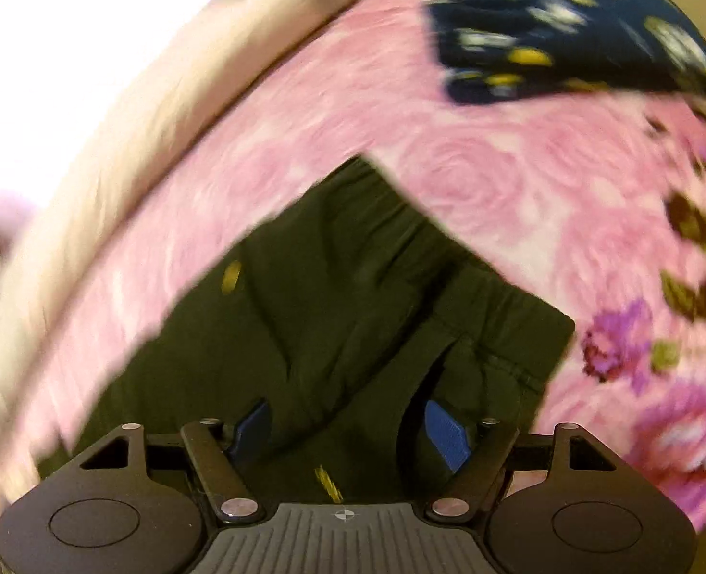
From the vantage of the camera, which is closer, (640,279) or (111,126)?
(640,279)

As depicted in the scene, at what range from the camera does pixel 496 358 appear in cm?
18.4

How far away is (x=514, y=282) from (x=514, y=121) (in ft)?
0.517

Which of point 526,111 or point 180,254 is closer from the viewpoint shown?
point 526,111

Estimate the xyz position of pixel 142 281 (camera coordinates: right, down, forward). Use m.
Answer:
(-0.289, -0.012, 0.432)

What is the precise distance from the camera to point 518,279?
0.703 feet

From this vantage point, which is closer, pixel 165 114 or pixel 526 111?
pixel 526 111

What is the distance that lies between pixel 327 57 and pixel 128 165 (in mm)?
381

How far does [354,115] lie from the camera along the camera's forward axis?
1.207 feet

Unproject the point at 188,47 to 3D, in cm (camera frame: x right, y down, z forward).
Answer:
(-33.3, -50.7, 56.2)

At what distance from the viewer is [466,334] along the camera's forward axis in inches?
7.69

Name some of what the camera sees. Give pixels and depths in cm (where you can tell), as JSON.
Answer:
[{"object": "cream blanket", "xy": [105, 187], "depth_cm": 51.8}, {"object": "dark blue patterned garment", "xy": [562, 43]}, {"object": "black trousers", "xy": [355, 293]}]

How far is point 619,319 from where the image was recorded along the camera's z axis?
0.172m

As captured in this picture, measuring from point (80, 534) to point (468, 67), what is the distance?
379 millimetres

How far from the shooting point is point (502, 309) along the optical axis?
191 mm

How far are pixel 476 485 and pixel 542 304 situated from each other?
15.1 cm

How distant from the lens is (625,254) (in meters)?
0.185

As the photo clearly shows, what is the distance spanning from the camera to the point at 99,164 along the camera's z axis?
1.731 ft
